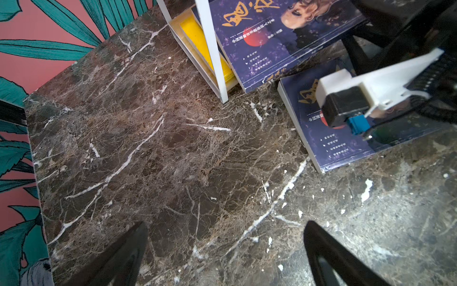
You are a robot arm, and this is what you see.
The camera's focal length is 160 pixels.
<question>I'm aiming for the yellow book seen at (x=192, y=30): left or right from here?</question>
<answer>Left</answer>
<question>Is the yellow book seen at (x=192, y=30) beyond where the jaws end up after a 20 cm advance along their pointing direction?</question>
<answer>Yes</answer>
